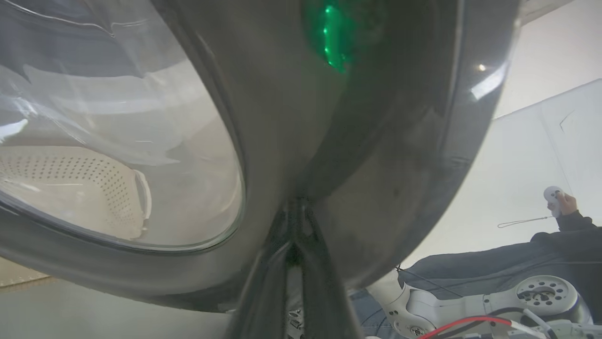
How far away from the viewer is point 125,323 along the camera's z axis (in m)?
0.460
